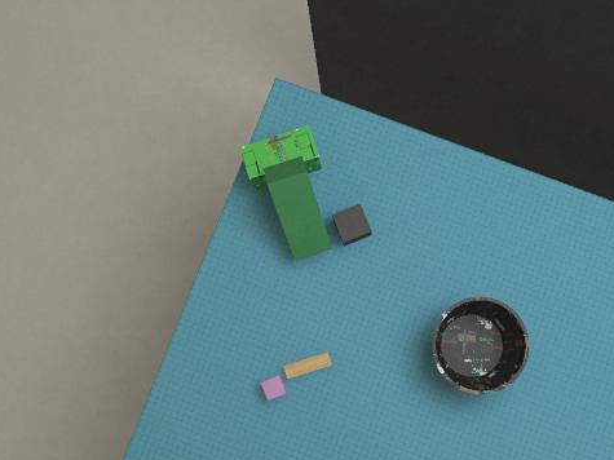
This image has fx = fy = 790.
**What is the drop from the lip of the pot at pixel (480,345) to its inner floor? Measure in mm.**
80

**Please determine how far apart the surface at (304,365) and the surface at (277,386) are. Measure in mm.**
48

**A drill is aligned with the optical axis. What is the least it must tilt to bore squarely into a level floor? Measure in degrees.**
9

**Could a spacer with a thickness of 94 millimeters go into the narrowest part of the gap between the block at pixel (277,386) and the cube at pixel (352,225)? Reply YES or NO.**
YES.

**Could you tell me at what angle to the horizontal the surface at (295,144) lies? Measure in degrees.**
0

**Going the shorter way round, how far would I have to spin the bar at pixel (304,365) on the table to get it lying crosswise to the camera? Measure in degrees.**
17

